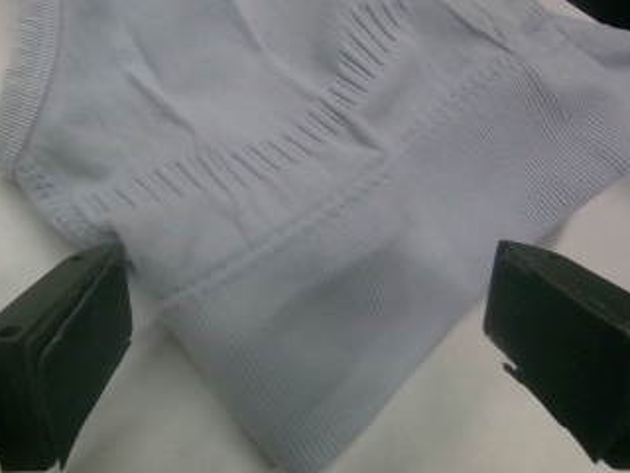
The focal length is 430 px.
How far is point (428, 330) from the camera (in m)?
0.144
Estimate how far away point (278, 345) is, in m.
0.101
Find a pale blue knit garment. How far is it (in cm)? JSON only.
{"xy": [310, 146], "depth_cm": 14.8}
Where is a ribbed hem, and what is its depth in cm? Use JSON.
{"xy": [26, 73], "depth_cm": 12.5}
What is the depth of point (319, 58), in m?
0.174
